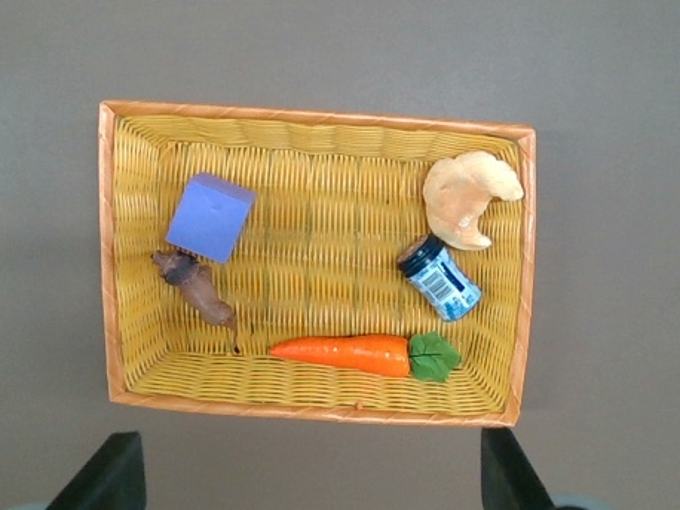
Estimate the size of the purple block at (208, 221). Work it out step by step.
True span ≈ 7.2 cm
Edge pixels: (195, 253), (225, 181)
Span in the image = √((225 − 195)² + (253 − 181)²) = 78 px
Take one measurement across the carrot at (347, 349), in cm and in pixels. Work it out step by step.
True span ≈ 12.9 cm
Edge pixels: (284, 340), (409, 358)
Span in the image = √((409 − 284)² + (358 − 340)²) = 126 px
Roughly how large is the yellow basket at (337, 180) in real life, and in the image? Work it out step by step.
True span ≈ 39.4 cm
Edge pixels: (102, 253), (532, 277)
Span in the image = √((532 − 102)² + (277 − 253)²) = 431 px
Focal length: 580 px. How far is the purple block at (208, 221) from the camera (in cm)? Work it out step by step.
Distance from the camera = focal length × true span ÷ span in the image = 580 × 7.2 ÷ 78 = 53.5 cm
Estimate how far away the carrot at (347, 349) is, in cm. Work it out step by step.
Distance from the camera = focal length × true span ÷ span in the image = 580 × 12.9 ÷ 126 = 59.4 cm
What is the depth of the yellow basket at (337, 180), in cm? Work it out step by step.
Distance from the camera = focal length × true span ÷ span in the image = 580 × 39.4 ÷ 431 = 53.0 cm
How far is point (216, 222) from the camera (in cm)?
52.1
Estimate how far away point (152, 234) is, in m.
0.560
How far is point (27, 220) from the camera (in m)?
0.583
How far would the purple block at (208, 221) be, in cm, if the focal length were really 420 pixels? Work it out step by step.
Distance from the camera = focal length × true span ÷ span in the image = 420 × 7.2 ÷ 78 = 38.8 cm
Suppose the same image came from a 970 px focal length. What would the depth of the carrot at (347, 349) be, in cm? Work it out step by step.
Distance from the camera = focal length × true span ÷ span in the image = 970 × 12.9 ÷ 126 = 99.3 cm
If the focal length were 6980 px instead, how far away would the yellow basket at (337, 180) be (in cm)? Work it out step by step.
Distance from the camera = focal length × true span ÷ span in the image = 6980 × 39.4 ÷ 431 = 638.1 cm
